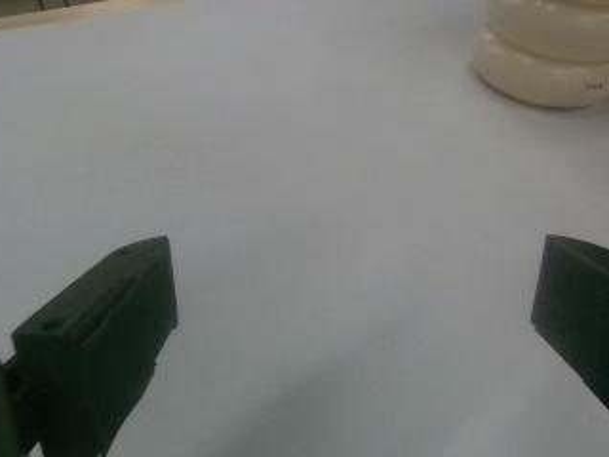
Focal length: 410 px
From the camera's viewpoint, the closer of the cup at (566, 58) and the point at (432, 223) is the point at (432, 223).
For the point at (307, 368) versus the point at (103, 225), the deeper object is the point at (103, 225).
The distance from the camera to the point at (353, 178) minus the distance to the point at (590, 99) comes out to -4.3 cm.
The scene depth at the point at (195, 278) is 17.2 cm.
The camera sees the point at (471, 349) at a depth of 15.4 cm.
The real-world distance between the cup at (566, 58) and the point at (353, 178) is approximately 15.7 cm.
